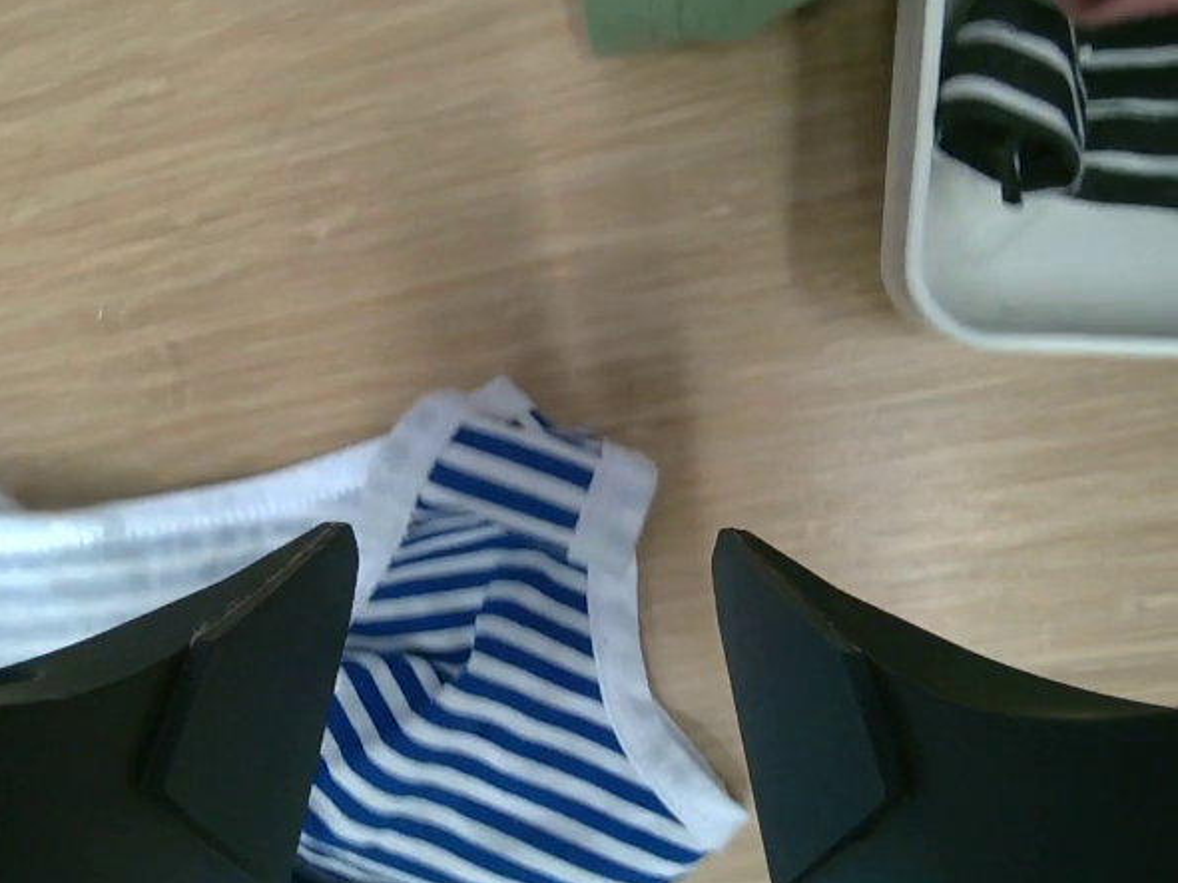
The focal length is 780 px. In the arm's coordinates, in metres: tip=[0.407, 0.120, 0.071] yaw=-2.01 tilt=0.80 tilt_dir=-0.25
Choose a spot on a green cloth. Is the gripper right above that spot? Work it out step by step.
Green cloth: pixel (634, 14)
Spot straight below the gripper: (538, 537)
Offset right in the picture ≈ 0.016 m
Offset up in the picture ≈ 0.112 m
Picture right, in the arm's axes = (cos(yaw), sin(yaw)) = (cos(-2.01), sin(-2.01)) = (-0.425, -0.905)
Picture up, in the arm's axes = (-sin(yaw), cos(yaw)) = (0.905, -0.425)
Move = offset right · picture right + offset up · picture up = 0.016 · (-0.425, -0.905) + 0.112 · (0.905, -0.425) = (0.095, -0.062) m
Goal = tip + move = (0.407, 0.120) + (0.095, -0.062) = (0.502, 0.058) m
Length of the move = √(0.095² + (-0.062)²) = 0.113 m
Lined up (within 0.02 m)? 0.113 ≥ 0.02, so no
